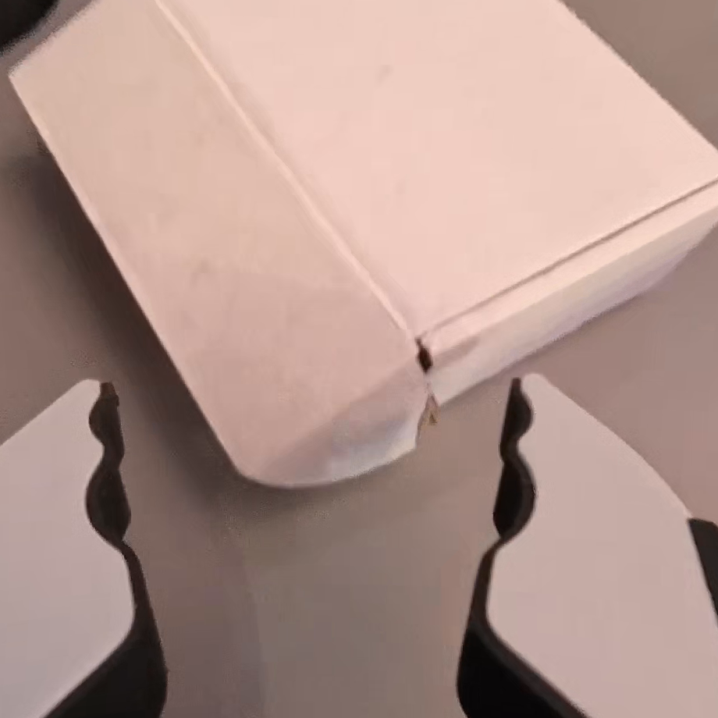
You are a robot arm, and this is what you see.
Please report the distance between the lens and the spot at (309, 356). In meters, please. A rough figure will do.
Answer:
I'd say 0.15 m.
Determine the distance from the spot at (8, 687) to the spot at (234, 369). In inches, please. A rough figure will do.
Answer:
Estimated: 4 in.
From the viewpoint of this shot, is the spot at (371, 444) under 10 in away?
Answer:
yes
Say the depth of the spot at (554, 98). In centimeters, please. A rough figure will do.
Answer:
Approximately 18 cm.
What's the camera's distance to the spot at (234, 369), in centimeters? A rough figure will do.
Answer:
I'd estimate 15 cm.
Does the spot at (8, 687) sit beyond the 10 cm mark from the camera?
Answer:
no
